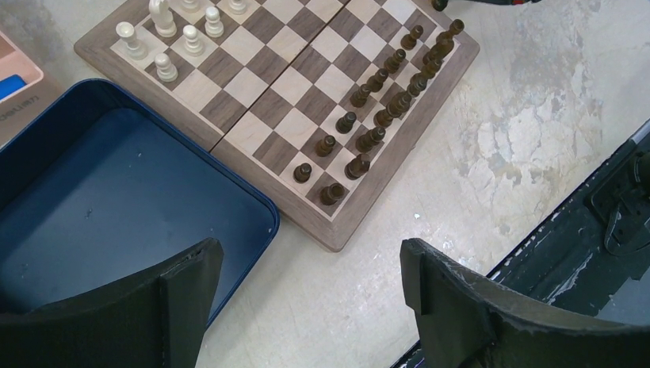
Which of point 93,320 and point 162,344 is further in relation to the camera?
point 162,344

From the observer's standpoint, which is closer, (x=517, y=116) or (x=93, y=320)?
(x=93, y=320)

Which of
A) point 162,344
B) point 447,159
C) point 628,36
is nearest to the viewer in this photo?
point 162,344

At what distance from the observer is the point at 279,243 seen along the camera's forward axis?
31.8 centimetres

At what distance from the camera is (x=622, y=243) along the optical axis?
1.286 ft

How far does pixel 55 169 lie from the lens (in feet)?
0.940

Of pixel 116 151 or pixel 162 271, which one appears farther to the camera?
pixel 116 151

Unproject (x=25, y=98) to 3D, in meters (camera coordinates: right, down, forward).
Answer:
(-0.229, -0.065, 0.265)

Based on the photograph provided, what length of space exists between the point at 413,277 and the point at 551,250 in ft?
1.082

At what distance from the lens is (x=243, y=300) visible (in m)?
0.301

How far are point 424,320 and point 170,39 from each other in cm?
30.9

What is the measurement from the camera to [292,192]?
0.303m

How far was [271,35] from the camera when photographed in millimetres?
327

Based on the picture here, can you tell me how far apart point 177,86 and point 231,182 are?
9.4 cm

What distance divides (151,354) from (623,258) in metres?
0.502

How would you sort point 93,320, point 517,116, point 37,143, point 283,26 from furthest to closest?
1. point 517,116
2. point 283,26
3. point 37,143
4. point 93,320

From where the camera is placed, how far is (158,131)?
311mm

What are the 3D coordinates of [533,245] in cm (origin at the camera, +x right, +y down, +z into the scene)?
(23.5, 6.9, 37.4)

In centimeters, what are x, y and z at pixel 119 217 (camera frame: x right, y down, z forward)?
(-17.4, 2.9, 29.0)

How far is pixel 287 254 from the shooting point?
12.48 inches

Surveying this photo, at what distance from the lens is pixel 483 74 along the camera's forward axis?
1.337 feet

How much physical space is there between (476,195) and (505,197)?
39 mm

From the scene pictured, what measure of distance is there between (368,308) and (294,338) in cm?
7.5
